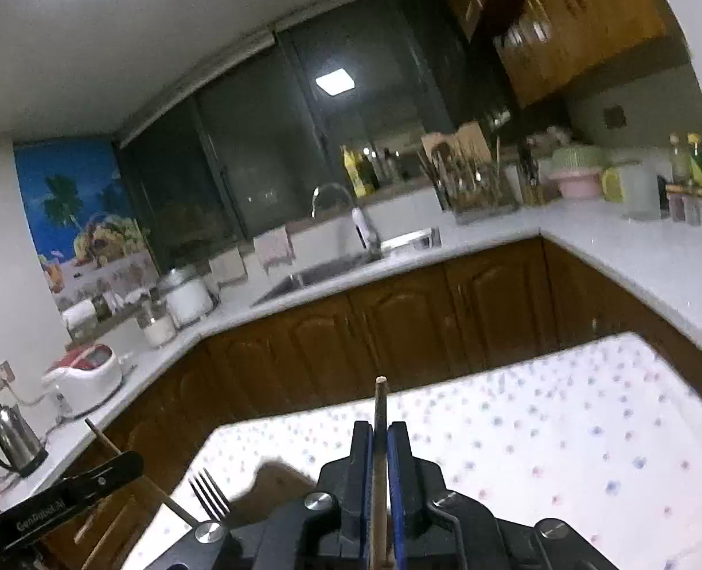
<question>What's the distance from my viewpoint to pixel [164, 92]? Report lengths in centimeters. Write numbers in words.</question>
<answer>One hundred eighty-four centimetres</answer>
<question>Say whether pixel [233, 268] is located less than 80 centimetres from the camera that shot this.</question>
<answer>No</answer>
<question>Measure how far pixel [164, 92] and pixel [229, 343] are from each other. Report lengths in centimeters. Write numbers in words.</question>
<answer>One hundred seventy-five centimetres</answer>
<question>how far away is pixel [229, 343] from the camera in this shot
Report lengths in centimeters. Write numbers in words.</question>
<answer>One hundred forty-three centimetres</answer>
